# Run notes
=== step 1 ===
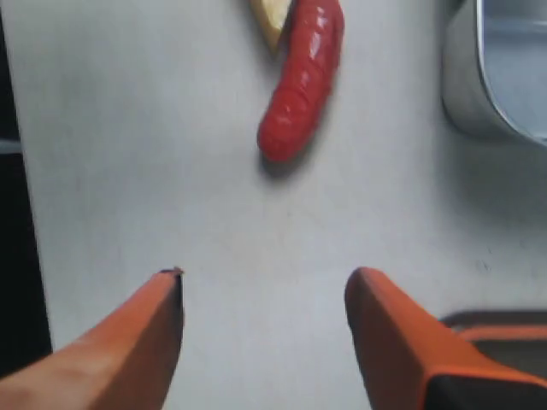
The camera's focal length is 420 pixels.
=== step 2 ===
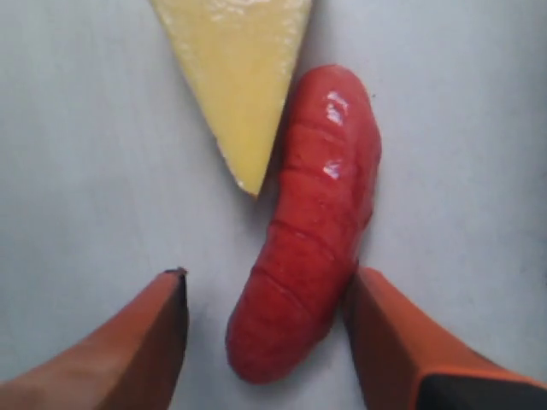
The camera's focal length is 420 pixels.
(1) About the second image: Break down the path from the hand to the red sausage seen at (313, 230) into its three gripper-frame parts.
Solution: To touch the red sausage seen at (313, 230), the robot must shift its gripper 1.1 centimetres right, 2.3 centimetres up and 0.3 centimetres back.
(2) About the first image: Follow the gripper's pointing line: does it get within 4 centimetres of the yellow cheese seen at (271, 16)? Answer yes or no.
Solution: No
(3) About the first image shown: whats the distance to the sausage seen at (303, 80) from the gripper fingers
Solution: From the end effector fingertips to the sausage seen at (303, 80) it is 12.3 centimetres.
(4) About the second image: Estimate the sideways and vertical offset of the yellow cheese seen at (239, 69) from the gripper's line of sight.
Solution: Lining the jaws up with the yellow cheese seen at (239, 69) requires a translation of 0.7 centimetres left and 6.3 centimetres up.
